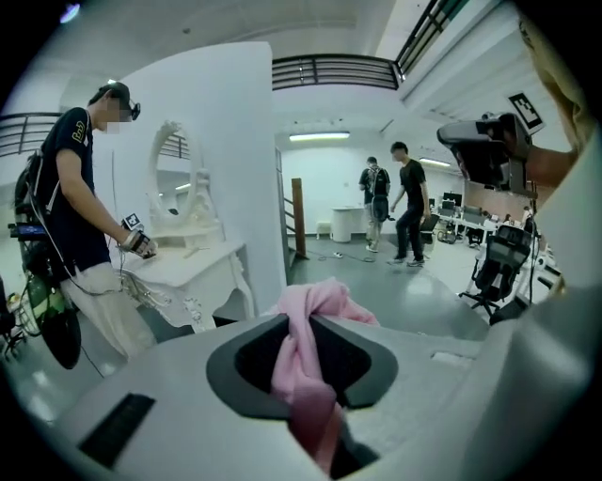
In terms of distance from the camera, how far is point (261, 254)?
810mm

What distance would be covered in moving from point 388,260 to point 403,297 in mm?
988

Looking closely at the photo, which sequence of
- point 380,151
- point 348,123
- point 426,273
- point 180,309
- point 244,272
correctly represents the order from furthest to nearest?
point 380,151 → point 348,123 → point 426,273 → point 244,272 → point 180,309

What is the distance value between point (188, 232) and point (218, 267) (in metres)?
0.305

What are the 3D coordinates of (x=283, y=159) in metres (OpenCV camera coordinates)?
(-0.428, -2.001, 3.127)

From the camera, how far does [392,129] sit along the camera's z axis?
2.261 m

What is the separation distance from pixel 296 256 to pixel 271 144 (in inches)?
76.29

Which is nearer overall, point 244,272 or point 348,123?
point 244,272

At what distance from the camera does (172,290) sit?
37.6 centimetres

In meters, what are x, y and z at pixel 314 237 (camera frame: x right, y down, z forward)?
(0.343, -0.122, 3.644)

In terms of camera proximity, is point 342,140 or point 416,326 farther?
point 342,140

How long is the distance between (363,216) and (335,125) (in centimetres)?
224.9

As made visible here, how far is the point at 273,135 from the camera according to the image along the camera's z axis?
26.64 inches

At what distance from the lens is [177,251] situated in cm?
63.3

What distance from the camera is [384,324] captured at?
3.547 ft

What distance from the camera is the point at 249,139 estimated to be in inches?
25.10

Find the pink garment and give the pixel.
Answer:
(303,343)

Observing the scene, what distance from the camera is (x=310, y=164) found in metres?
3.118
